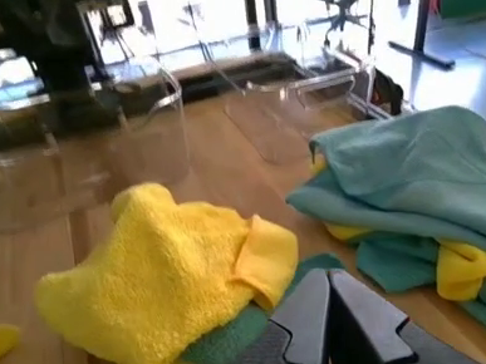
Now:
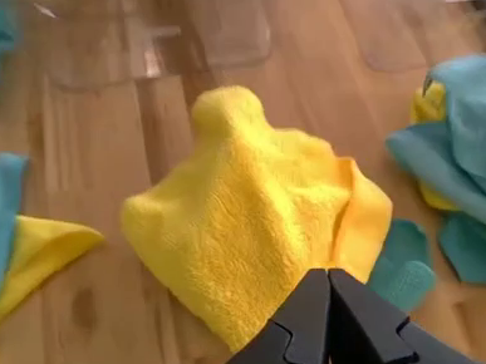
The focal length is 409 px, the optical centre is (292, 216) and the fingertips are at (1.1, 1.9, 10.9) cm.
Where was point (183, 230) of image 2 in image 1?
[88, 278]
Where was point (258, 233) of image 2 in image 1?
[156, 260]
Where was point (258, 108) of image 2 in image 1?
[164, 192]
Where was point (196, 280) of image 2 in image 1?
[97, 312]
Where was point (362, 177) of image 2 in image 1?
[261, 220]
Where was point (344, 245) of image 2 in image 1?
[246, 263]
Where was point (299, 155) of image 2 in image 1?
[202, 214]
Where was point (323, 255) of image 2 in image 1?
[223, 269]
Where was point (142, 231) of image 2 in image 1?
[51, 293]
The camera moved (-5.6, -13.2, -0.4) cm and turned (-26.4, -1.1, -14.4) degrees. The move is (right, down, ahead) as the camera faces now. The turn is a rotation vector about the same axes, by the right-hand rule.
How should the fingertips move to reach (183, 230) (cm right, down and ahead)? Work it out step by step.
Match in image 1: (88, 278)
Lens distortion: small
Without the rotation = (88, 278) rotated by (26.4, 1.1, 14.4) degrees = (100, 31)
Disparity in y = 31 − 230 = -199 px
Pixels from centre = 31 − 216 = -185 px
Depth = (focal length × move down − pixels from centre × move ahead) / disparity = (409 × (-13.2) − (-185) × (-0.4)) / (-199) = (-5398.8 − 74) / (-199) = -5472.8 / (-199) = 27.5 cm
Right of the camera = (x − centre x) × depth / focal length = (183 − 292) × 27.5 / 409 = -7.3 cm
Down from the camera = (y − centre y) × depth / focal length = (230 − 216) × 27.5 / 409 = 0.9 cm
From the fingertips = (right, down, depth) − fingertips = (-7.3, 0.9, 27.5) − (1.1, 1.9, 10.9) = (-8.4, -1.0, 16.6) cm
Is that point where the fingertips would close? no
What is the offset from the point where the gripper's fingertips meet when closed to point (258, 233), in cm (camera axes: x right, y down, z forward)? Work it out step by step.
Match in image 1: (156, 260)
Lens distortion: small
Without the rotation = (156, 260) rotated by (26.4, 1.1, 14.4) degrees = (172, 29)
Disparity in y = 29 − 233 = -204 px
Pixels from centre = 29 − 216 = -187 px
Depth = (focal length × move down − pixels from centre × move ahead) / disparity = (409 × (-13.2) − (-187) × (-0.4)) / (-204) = (-5398.8 − 74.8) / (-204) = -5473.6 / (-204) = 26.8 cm
Right of the camera = (x − centre x) × depth / focal length = (258 − 292) × 26.8 / 409 = -2.2 cm
Down from the camera = (y − centre y) × depth / focal length = (233 − 216) × 26.8 / 409 = 1.1 cm
From the fingertips = (right, down, depth) − fingertips = (-2.2, 1.1, 26.8) − (1.1, 1.9, 10.9) = (-3.3, -0.8, 15.9) cm
Is that point where the fingertips would close? no
